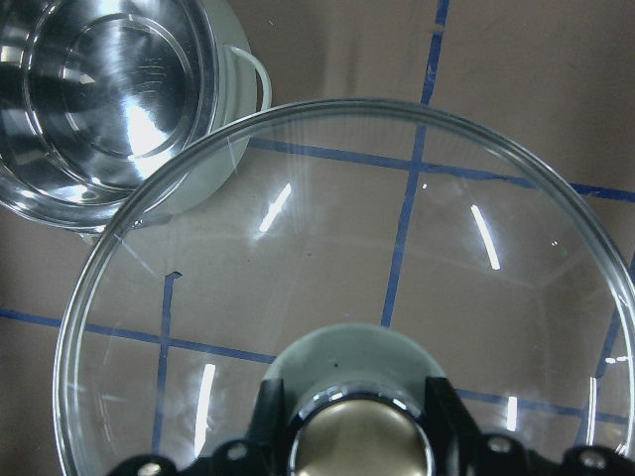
Q1. what is distance between the point at column 146, row 42 and the point at column 18, row 308
Use meters.
A1. 0.347m

Q2. If you measured straight from the point at column 596, row 28 to the point at column 160, row 460 with a ruler, what would you get, in meters?
A2. 0.492m

Q3. From the camera's point of view, is the point at column 596, row 28 or the point at column 18, row 308 farther away?
A3. the point at column 18, row 308

Q4. Estimate how far from the lens the point at column 546, row 185 is. Use meters.
A4. 0.190m

Q5. The point at column 497, row 238 — depth, in meters?
A5. 0.433m

Q6. checking depth order, the point at column 160, row 460 or the point at column 444, row 462 nearer the camera?
A6. the point at column 160, row 460

